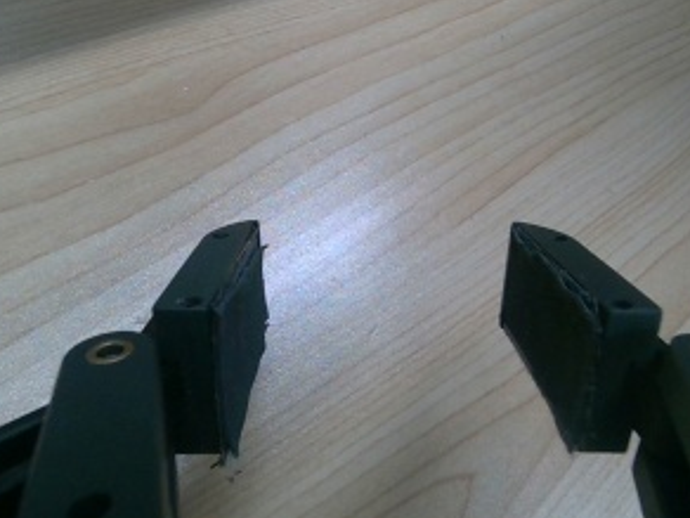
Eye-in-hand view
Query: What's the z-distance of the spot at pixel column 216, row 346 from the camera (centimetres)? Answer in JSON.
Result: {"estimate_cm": 7.6}
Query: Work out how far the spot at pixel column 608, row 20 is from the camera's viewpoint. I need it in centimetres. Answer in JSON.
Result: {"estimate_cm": 21.8}
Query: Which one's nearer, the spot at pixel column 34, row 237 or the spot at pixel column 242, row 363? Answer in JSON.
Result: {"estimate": "spot at pixel column 242, row 363"}
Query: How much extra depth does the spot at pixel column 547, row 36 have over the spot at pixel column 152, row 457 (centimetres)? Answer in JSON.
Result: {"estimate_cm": 14.8}
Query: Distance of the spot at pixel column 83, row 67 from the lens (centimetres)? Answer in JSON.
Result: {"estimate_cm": 14.5}
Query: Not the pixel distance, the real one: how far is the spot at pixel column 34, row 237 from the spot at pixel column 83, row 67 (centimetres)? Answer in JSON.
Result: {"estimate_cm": 5.4}
